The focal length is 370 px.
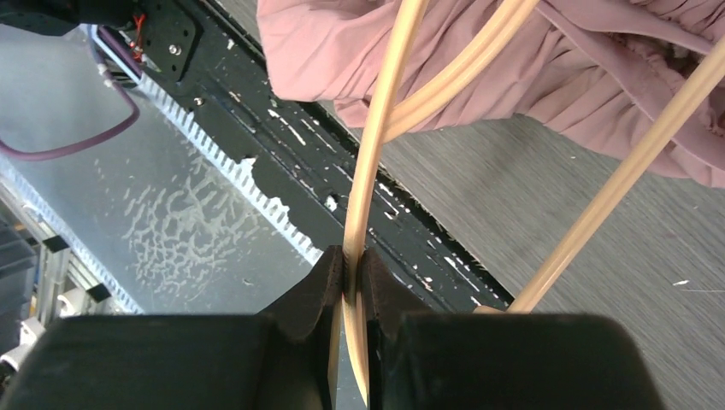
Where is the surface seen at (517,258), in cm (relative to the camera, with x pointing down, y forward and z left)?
(3.9, 29.2, -12.7)

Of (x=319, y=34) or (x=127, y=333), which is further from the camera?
(x=319, y=34)

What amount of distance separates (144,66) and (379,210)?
0.302 m

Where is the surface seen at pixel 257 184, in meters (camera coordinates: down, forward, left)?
(-0.027, 0.384, 0.104)

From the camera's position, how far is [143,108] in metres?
0.428

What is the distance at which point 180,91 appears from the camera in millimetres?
388

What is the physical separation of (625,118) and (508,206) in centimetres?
9.4

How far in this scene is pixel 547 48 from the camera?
0.655 ft

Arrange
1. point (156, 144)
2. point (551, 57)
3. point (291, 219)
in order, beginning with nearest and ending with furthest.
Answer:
1. point (551, 57)
2. point (291, 219)
3. point (156, 144)

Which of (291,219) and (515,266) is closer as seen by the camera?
(515,266)

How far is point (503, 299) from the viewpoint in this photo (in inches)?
12.21

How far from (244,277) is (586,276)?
353 millimetres

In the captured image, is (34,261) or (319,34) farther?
(34,261)

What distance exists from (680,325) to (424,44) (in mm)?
261

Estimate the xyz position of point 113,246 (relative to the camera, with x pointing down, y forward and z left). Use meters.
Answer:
(0.057, 0.564, 0.377)

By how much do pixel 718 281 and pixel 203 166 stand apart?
454 mm

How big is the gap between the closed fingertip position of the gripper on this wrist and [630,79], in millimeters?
165

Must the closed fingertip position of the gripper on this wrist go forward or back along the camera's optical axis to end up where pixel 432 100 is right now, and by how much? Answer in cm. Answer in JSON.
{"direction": "back", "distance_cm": 2.9}

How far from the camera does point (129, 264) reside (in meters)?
0.560

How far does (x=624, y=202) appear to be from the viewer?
0.806 ft

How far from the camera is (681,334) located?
0.257m

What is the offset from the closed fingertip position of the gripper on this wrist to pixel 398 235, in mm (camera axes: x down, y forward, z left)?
(5, 185, -40)

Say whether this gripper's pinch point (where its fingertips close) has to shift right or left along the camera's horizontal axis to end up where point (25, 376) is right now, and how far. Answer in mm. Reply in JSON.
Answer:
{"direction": "left", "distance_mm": 25}

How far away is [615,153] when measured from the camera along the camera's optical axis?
0.230 m

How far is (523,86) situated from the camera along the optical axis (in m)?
0.217

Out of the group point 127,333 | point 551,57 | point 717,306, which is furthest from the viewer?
point 717,306

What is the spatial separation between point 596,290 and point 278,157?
29.4cm
